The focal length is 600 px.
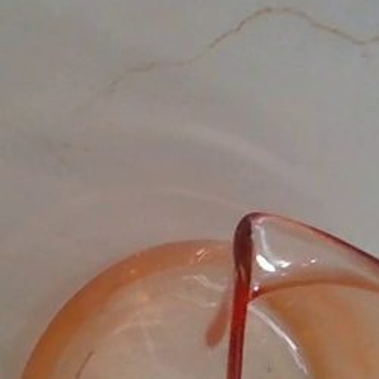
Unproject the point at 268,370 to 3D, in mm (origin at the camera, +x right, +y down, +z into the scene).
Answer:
(24, 54, 176)

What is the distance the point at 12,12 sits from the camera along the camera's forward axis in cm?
16.4

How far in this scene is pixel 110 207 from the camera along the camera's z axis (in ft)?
0.545

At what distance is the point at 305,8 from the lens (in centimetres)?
20.6

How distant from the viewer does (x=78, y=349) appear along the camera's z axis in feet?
0.508

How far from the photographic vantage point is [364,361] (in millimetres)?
190

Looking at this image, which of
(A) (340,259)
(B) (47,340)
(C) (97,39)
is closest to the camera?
(B) (47,340)

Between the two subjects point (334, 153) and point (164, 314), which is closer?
point (164, 314)

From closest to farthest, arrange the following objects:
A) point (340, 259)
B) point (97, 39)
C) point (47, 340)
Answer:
point (47, 340), point (97, 39), point (340, 259)

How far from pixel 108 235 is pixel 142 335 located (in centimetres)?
2.9

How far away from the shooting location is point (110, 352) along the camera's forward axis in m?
0.158

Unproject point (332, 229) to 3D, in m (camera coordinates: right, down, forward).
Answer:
(0.046, 0.013, 0.195)

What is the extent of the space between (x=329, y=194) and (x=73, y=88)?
89 millimetres

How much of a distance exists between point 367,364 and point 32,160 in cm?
12.2

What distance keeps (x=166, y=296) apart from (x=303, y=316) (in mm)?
45

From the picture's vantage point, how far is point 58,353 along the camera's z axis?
0.153 meters

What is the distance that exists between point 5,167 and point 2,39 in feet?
0.116

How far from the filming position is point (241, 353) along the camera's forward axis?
0.570 ft

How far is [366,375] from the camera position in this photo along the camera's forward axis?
0.621ft

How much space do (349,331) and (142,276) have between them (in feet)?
0.234

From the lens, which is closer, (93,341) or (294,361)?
(93,341)

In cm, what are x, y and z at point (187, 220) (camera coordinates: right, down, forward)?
(-0.1, 0.9, 17.5)

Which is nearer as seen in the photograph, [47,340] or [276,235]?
[47,340]
